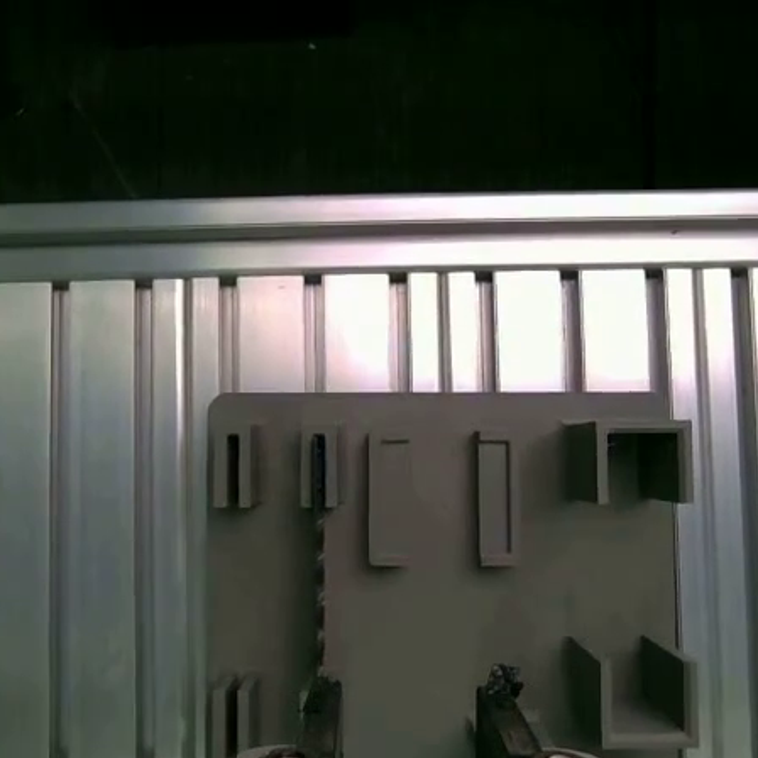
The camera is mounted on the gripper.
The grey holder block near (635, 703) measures 4.9 centimetres across.
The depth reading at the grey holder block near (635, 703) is 28.3 centimetres.
